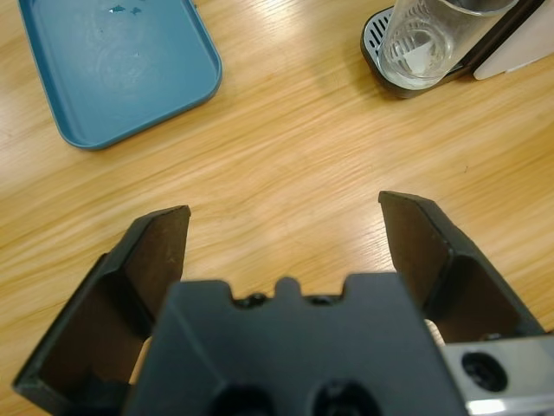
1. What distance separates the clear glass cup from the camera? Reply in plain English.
The camera sees the clear glass cup at a depth of 181 mm.
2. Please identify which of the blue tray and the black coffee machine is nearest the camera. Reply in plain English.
Of the black coffee machine and the blue tray, the one nearer the lens is the black coffee machine.
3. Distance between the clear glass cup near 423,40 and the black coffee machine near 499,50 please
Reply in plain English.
A string stretched from the clear glass cup near 423,40 to the black coffee machine near 499,50 would measure 93 mm.
